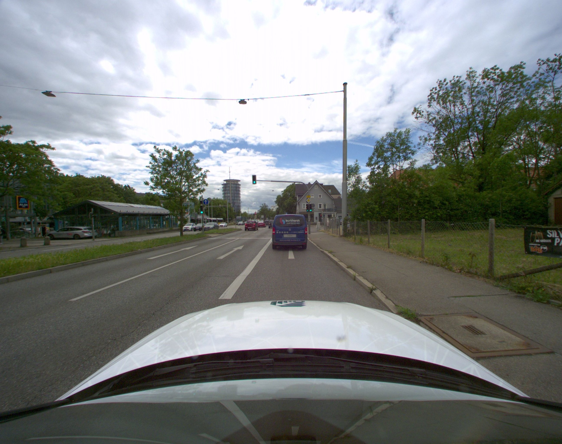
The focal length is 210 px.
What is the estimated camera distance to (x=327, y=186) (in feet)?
252

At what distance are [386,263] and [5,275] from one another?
10625 millimetres

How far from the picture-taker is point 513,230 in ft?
46.1

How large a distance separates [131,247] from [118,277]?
5396mm

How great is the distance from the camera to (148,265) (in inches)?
296

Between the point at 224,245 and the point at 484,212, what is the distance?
19329 mm

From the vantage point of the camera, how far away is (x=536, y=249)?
363cm

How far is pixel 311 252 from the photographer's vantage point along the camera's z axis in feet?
32.8

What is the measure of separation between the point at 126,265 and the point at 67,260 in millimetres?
1987

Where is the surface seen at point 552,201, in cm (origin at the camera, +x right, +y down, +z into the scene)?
(1968, -143, 1546)

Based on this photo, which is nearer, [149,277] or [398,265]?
[149,277]

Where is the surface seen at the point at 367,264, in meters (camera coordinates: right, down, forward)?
(2.58, 1.34, 6.53)

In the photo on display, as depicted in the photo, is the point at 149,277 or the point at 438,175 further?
the point at 438,175

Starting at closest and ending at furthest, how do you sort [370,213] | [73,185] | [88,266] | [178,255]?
[88,266], [178,255], [370,213], [73,185]

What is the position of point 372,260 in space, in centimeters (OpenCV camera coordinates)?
(295, 133, 710)

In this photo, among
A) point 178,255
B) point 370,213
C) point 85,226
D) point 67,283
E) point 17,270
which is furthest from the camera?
point 85,226

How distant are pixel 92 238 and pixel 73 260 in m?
23.2

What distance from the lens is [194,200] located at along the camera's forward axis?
17669 mm

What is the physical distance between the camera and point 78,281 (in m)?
5.39

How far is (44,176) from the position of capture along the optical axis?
77.5ft

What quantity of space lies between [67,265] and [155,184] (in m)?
10.6

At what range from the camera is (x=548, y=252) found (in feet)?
11.4

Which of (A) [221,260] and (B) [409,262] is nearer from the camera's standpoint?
(B) [409,262]
